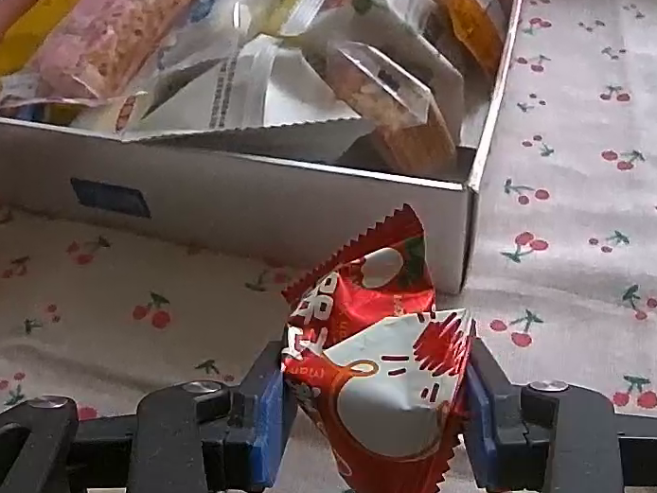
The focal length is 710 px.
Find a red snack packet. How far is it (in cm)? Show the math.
Position in the image: (372, 360)
Edge pixels: (310, 417), (472, 332)
Size in pixels = √((472 − 310)² + (417 − 332)²) = 183 px
True size ≈ 3.3 cm
Distance = focal length × true size / size in pixels = 710 × 3.3 / 183 = 12.8 cm
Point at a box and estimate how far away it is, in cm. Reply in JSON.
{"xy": [292, 214], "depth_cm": 22.1}
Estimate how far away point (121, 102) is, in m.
0.267
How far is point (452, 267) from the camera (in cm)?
21.9
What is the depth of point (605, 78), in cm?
32.2
